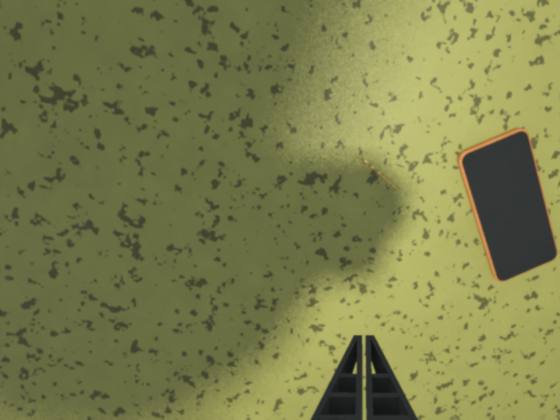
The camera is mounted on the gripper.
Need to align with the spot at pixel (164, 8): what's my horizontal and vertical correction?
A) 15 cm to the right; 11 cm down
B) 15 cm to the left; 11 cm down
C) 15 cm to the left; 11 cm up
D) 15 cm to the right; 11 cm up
C
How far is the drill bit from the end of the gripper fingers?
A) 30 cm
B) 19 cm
A
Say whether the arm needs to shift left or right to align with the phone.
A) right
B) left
A
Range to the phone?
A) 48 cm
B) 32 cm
A
